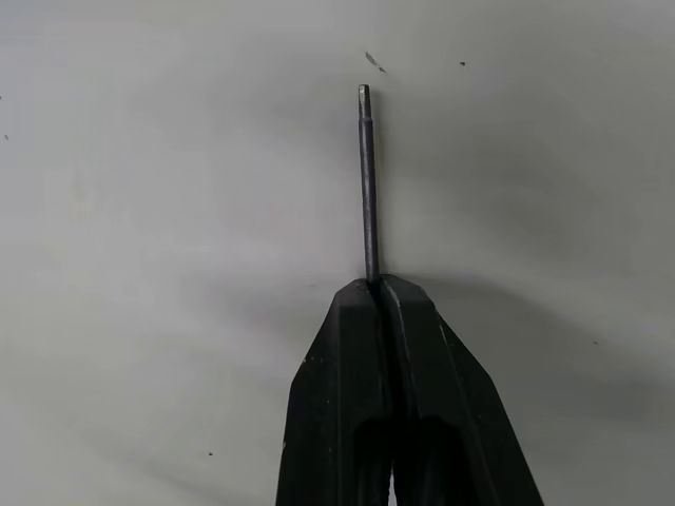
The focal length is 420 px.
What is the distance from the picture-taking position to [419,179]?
97 millimetres

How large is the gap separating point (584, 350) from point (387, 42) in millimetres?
86

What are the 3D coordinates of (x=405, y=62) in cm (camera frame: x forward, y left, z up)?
(9.2, -1.6, 4.3)

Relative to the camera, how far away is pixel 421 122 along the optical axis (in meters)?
0.094

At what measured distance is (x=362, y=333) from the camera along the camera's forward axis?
2.79 inches

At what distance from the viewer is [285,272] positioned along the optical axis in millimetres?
107

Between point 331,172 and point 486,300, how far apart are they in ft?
0.159

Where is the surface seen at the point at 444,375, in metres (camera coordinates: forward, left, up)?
(0.064, -0.017, -0.019)

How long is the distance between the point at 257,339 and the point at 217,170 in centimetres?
4.6

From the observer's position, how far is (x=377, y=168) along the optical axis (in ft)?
0.320

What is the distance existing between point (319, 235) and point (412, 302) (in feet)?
0.113

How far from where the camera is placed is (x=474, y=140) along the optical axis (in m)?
0.094

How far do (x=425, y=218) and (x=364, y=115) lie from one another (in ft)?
0.091

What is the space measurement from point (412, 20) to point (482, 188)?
40 mm

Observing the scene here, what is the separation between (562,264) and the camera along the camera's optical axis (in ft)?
0.319

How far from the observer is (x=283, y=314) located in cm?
10.8

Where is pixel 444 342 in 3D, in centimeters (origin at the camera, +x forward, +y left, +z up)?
(6.9, -1.9, -1.5)

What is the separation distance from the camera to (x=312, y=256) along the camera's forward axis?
105 mm
